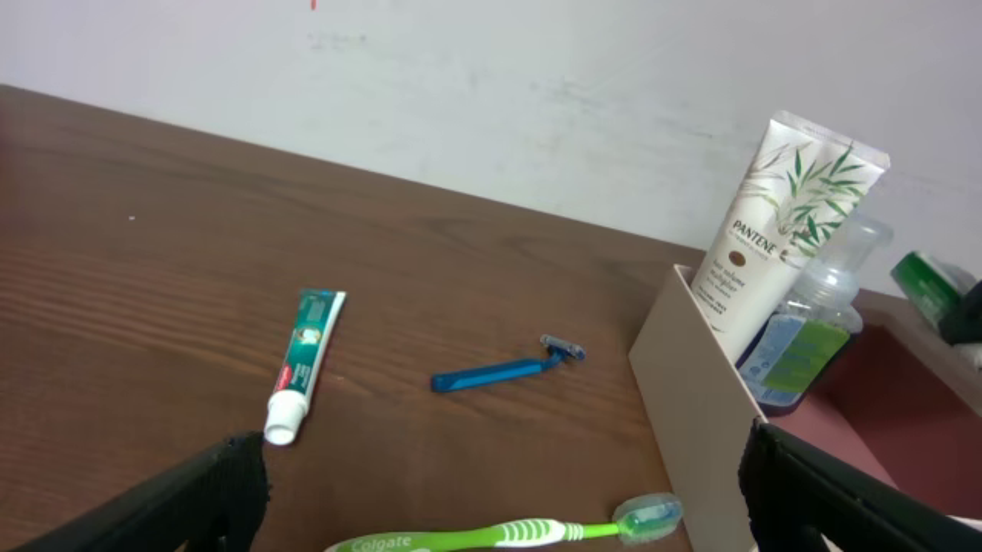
To move the blue razor at pixel (448, 382) onto the spot where the toothpaste at pixel (322, 301) is, which way and how far in camera left/right, up/down and forward/back? No need to be exact.
Left: 9 centimetres, up: 5 centimetres, forward: 2 centimetres.
i want the toothpaste at pixel (322, 301) where the green plastic toothbrush at pixel (649, 514) is. how far left/right, up/down and forward/back in camera terms? No need to be exact.
Right: 21 centimetres, down: 11 centimetres, back: 9 centimetres.
